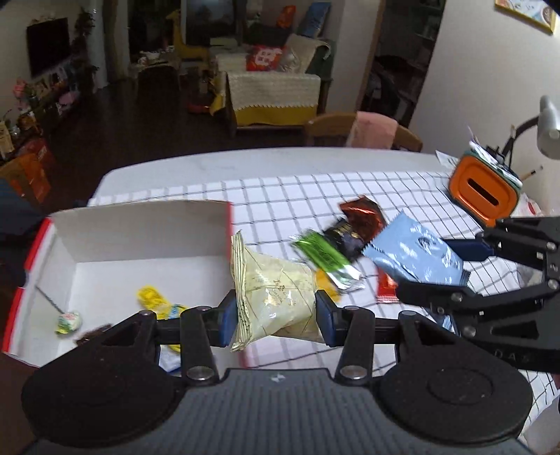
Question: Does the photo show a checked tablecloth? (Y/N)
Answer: Y.

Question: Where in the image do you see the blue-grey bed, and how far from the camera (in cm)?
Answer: Not in this picture.

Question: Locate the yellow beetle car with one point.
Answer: Not in the image.

